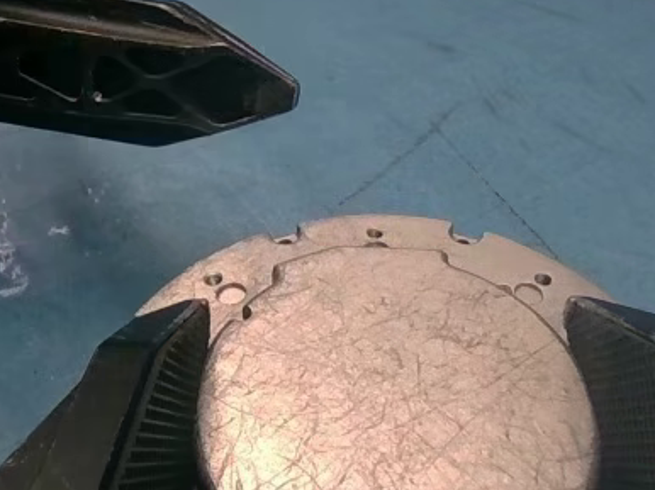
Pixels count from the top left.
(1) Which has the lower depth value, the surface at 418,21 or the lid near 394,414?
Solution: the lid near 394,414
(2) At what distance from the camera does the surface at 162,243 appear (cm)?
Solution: about 16.5cm
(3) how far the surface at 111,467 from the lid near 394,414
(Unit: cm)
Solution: about 3.8cm
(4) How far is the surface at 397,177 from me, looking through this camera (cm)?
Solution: about 18.8cm
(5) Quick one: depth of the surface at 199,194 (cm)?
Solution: about 18.0cm
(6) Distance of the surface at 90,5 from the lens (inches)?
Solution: about 4.8in
